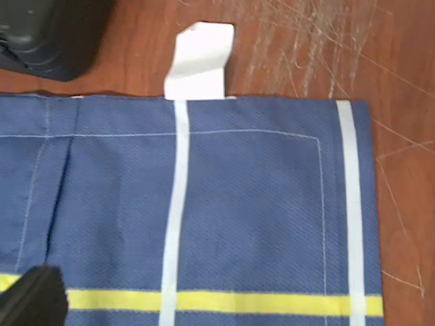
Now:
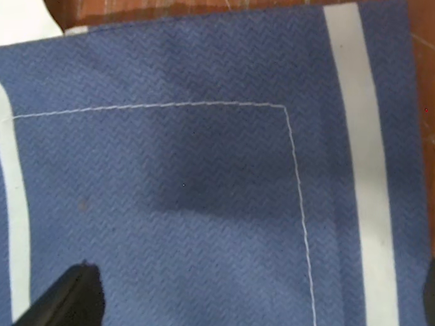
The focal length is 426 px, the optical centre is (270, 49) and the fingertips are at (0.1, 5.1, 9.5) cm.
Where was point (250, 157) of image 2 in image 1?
[301, 158]
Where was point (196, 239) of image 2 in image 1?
[272, 195]
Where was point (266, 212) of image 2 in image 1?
[306, 183]
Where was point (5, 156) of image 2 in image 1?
[180, 151]
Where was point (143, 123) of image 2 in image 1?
[256, 138]
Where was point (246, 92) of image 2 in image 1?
[302, 131]
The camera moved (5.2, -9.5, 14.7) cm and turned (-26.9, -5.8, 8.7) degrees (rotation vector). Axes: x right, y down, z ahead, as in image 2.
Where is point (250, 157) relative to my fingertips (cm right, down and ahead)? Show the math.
Match in image 1: (301, 158)
Lens distortion: small
Without the rotation = (301, 158) rotated by (26.9, 5.8, -8.7) degrees = (346, -55)
Disparity in y = -55 - 157 = -212 px
Pixels from centre = -55 - 49 = -104 px
Depth = (focal length * move down - pixels from centre * move ahead) / disparity = (426 * (-9.5) - (-104) * 14.7) / (-212) = (-4047 - (-1528.8)) / (-212) = -2518.2 / (-212) = 11.9 cm
Right of the camera ~ -0.6 cm
Down from the camera ~ 2.8 cm
From the fingertips = (right, down, depth) - fingertips = (-0.6, 2.8, 11.9) - (0.1, 5.1, 9.5) = (-0.7, -2.3, 2.4) cm
Between the fingers? no
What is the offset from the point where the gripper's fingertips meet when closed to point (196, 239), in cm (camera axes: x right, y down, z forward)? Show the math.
Match in image 1: (272, 195)
Lens distortion: small
Without the rotation = (272, 195) rotated by (26.9, 5.8, -8.7) degrees = (321, -15)
Disparity in y = -15 - 239 = -254 px
Pixels from centre = -15 - 49 = -64 px
Depth = (focal length * move down - pixels from centre * move ahead) / disparity = (426 * (-9.5) - (-64) * 14.7) / (-254) = (-4047 - (-940.8)) / (-254) = -3106.2 / (-254) = 12.2 cm
Right of the camera ~ -2.1 cm
Down from the camera ~ 5.1 cm
From the fingertips = (right, down, depth) - fingertips = (-2.1, 5.1, 12.2) - (0.1, 5.1, 9.5) = (-2.2, 0.0, 2.7) cm
Between the fingers? no
